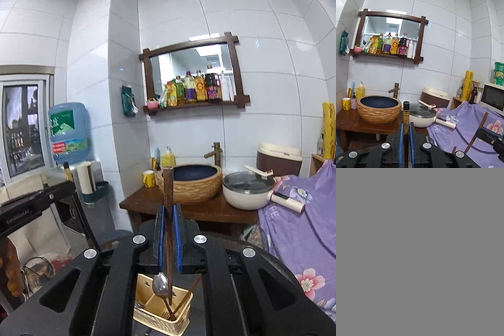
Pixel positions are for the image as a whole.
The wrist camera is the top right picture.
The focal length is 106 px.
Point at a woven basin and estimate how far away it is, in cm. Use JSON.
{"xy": [379, 109], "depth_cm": 71.3}
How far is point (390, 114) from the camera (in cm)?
76.6
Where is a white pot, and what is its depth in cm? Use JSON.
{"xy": [422, 116], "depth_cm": 76.6}
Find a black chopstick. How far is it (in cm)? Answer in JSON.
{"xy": [406, 120], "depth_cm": 11.4}
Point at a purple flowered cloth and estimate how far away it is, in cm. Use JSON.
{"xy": [467, 133], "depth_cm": 73.4}
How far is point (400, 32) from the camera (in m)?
0.980
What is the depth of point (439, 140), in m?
0.761
